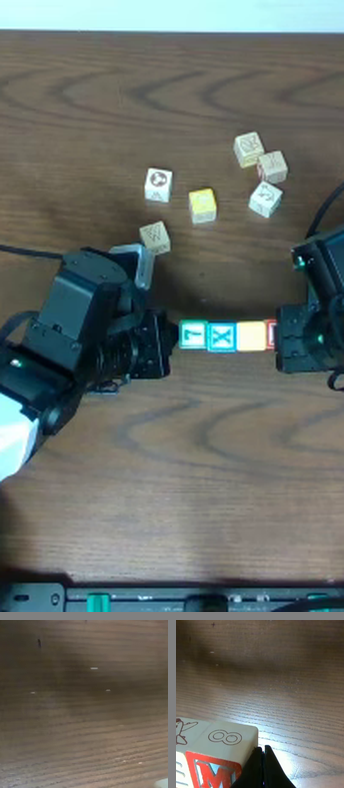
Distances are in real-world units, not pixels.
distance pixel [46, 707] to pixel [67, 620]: 59 millimeters.
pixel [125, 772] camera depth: 200 millimeters.
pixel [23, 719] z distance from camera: 178 millimeters.
